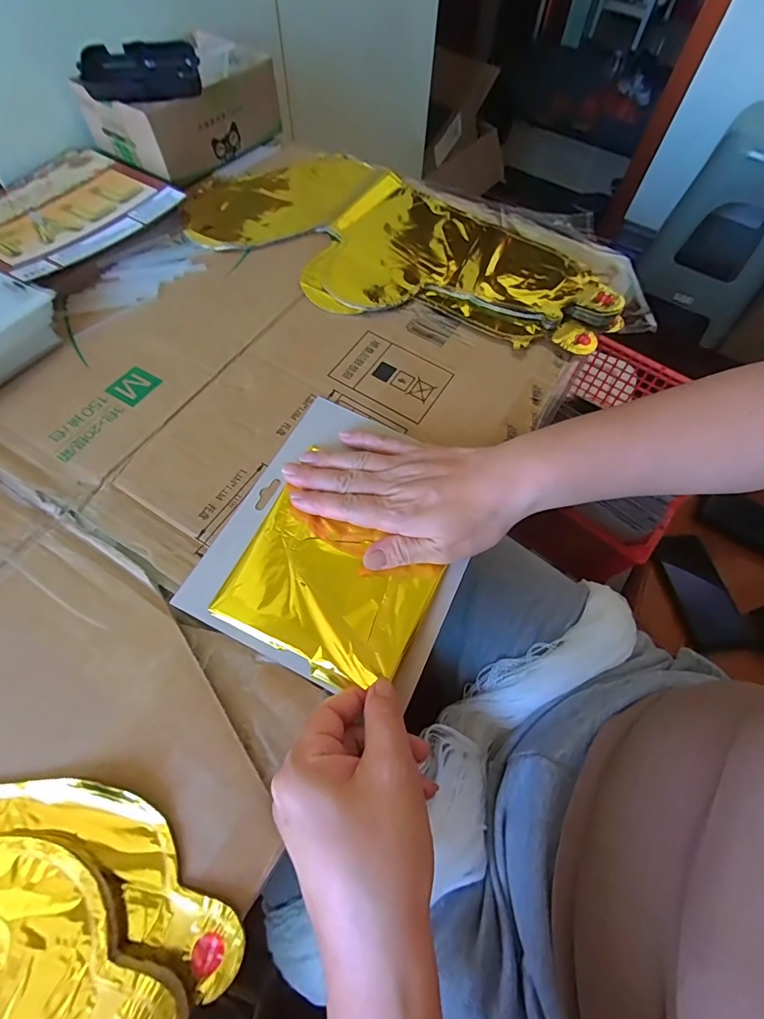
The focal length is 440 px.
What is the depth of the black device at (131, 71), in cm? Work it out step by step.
Edges: (79, 76), (199, 67)
True size ~ 12.0 cm
Apparent size = sqrt((199 - 79)**2 + (76 - 67)**2) = 120 px
Depth = focal length * true size / apparent size = 440 * 12.0 / 120 = 44.0 cm
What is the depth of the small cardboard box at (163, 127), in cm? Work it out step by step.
Edges: (94, 142), (274, 74)
True size ~ 21.8 cm
Apparent size = sqrt((274 - 94)**2 + (142 - 74)**2) = 192 px
Depth = focal length * true size / apparent size = 440 * 21.8 / 192 = 50.0 cm
